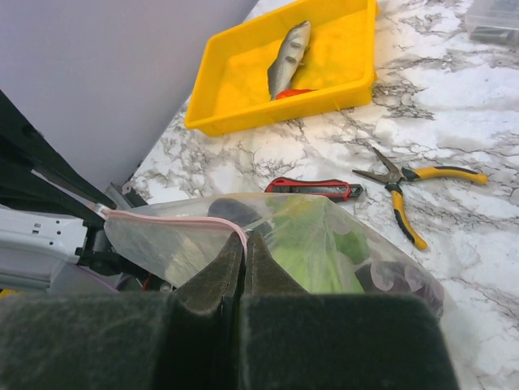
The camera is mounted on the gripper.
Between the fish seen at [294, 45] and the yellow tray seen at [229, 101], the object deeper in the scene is the yellow tray.
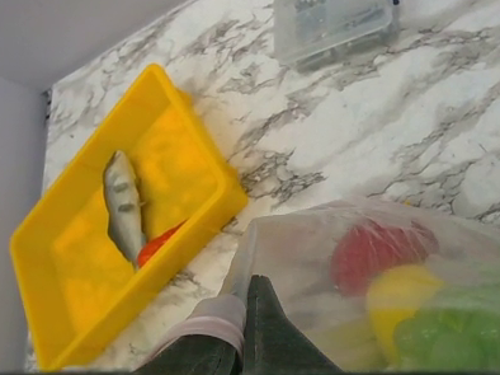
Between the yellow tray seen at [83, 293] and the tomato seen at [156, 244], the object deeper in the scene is the yellow tray.
